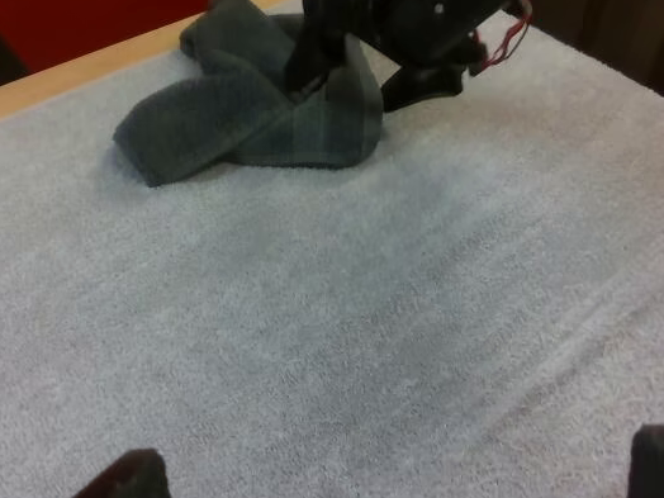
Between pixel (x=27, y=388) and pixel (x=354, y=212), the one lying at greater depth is pixel (x=354, y=212).
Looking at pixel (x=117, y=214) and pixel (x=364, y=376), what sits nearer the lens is pixel (x=364, y=376).
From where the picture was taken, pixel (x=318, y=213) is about 46 centimetres away.
